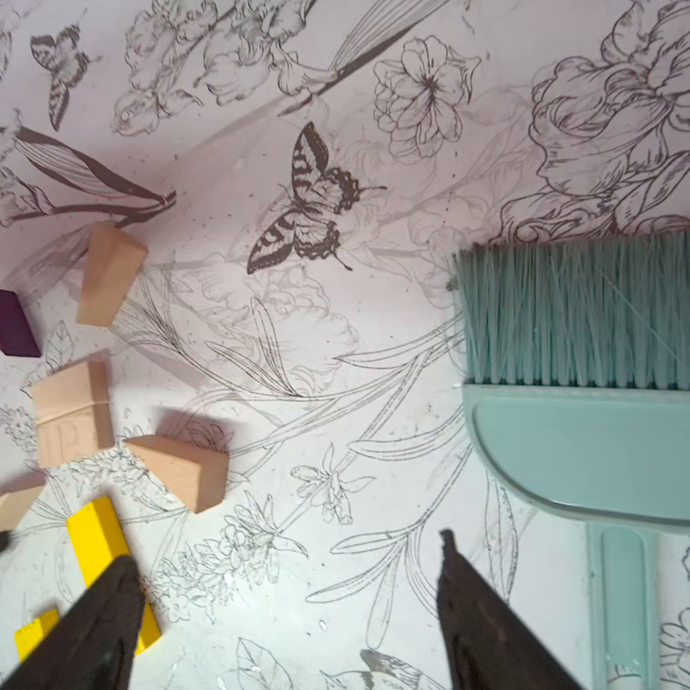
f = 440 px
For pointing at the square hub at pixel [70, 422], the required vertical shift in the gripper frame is down.
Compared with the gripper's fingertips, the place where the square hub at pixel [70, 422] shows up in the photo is higher.
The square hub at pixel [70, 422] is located 10.2 in from the end effector's fingertips.
